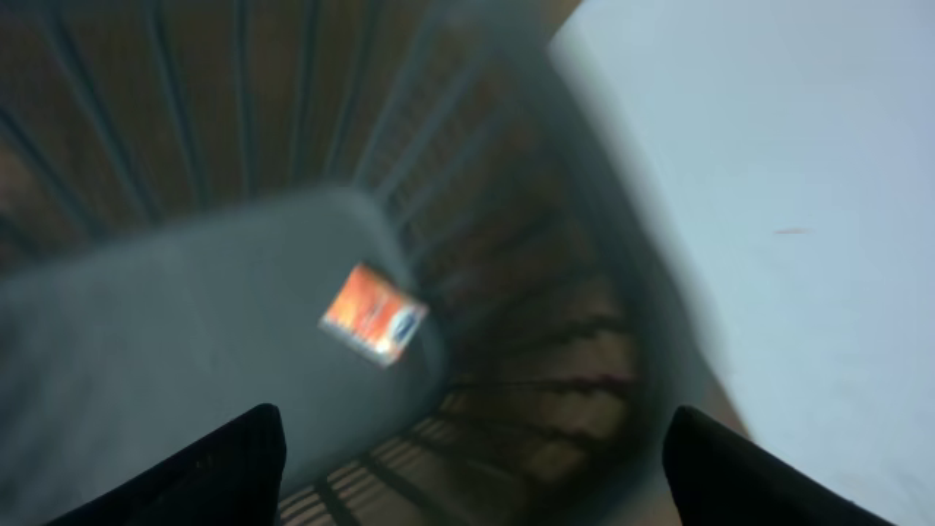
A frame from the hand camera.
To come in line with the gripper, the orange snack bag located at (371, 316) has to travel across the image to the right.
toward the grey plastic basket located at (193, 108), the camera-relative depth direction for the orange snack bag located at (371, 316): closer
The way the orange snack bag located at (371, 316) must go, vertically in the frame, to land at the grey plastic basket located at (193, 108) is up.
